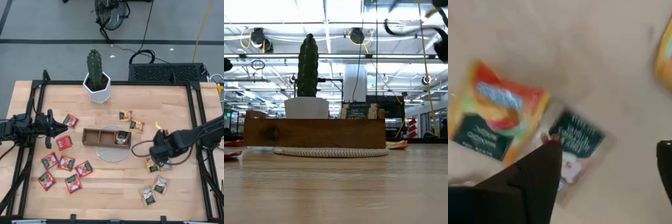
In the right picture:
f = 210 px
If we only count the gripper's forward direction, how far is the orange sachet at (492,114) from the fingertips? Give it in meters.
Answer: 0.058 m.
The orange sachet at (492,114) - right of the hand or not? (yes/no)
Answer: No.
